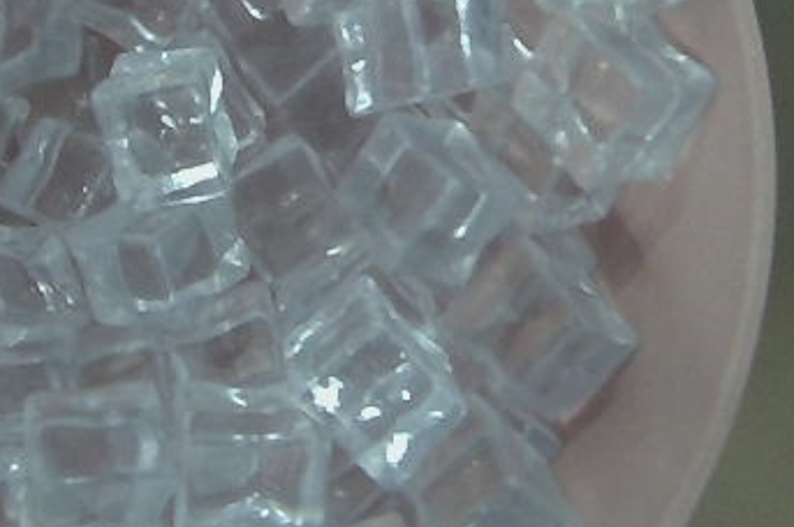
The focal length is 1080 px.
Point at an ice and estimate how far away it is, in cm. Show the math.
Position in the image: (255, 456)
Endpoints: (182, 467), (326, 470)
Span in pixels = sqrt((326 - 182)**2 + (470 - 467)**2) = 144 px
Real span ~ 2.5 cm
Distance from the camera = focal length * real span / span in pixels = 1080 * 2.5 / 144 = 18.8 cm
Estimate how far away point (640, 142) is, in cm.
17.7
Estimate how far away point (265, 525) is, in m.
0.177
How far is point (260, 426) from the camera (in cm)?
18.1
